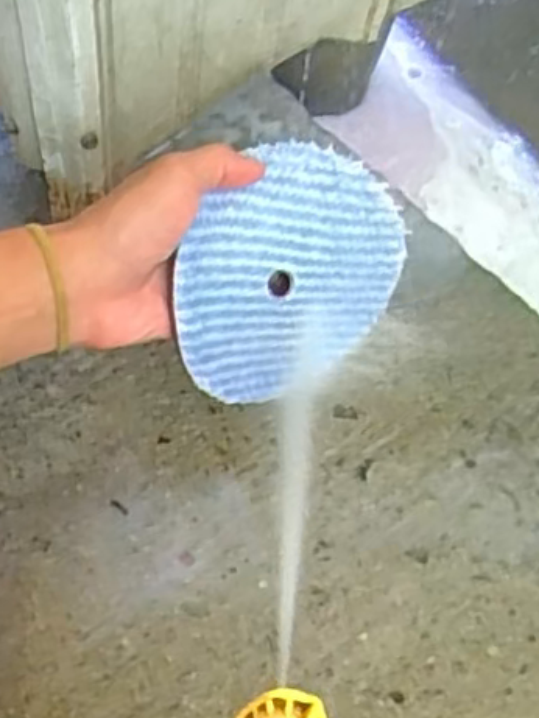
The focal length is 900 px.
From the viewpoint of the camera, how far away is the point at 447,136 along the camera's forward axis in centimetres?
82.1

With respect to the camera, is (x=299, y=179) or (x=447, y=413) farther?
(x=447, y=413)

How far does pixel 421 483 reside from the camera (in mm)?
574

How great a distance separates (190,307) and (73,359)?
151 mm

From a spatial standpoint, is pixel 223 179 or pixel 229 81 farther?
pixel 229 81

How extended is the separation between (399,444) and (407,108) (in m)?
0.371

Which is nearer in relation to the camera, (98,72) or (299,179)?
(299,179)

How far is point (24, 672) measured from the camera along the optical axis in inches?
19.47

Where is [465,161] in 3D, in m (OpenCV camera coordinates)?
(0.165, -0.169, 0.812)

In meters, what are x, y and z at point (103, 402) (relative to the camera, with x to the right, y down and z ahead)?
(-0.107, 0.028, 0.569)

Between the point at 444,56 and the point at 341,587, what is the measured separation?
0.531m

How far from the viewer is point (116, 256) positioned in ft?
1.320

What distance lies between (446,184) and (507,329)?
8.24 inches

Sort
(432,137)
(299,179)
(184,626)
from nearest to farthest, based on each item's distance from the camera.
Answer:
(299,179)
(184,626)
(432,137)

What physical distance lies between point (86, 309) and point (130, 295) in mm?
26

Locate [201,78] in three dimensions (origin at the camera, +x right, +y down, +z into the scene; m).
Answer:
(-0.049, -0.193, 0.636)

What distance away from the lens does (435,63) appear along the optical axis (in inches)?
33.76

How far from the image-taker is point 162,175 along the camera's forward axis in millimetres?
410

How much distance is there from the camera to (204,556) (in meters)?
0.538

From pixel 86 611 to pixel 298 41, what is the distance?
0.449m

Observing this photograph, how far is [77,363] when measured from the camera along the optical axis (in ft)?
1.909

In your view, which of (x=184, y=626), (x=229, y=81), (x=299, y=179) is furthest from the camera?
(x=229, y=81)

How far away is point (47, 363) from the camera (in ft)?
1.901
